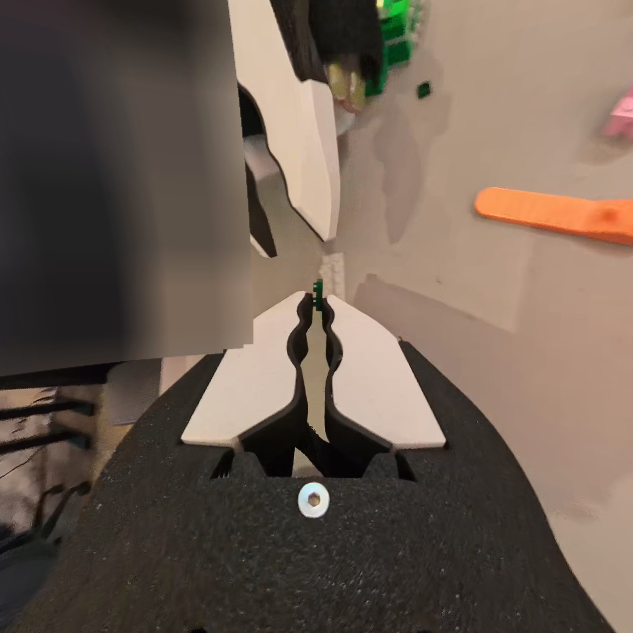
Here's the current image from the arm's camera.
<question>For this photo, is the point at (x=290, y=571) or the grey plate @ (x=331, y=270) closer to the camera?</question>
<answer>the point at (x=290, y=571)</answer>
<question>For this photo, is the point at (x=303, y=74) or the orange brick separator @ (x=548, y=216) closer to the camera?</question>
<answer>the point at (x=303, y=74)</answer>
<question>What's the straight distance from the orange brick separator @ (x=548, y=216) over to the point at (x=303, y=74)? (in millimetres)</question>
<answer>133 millimetres</answer>
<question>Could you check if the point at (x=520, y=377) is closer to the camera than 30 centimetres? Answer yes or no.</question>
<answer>yes</answer>
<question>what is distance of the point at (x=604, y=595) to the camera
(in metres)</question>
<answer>0.11 metres</answer>
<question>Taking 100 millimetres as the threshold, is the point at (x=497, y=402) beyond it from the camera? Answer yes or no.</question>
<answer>yes</answer>
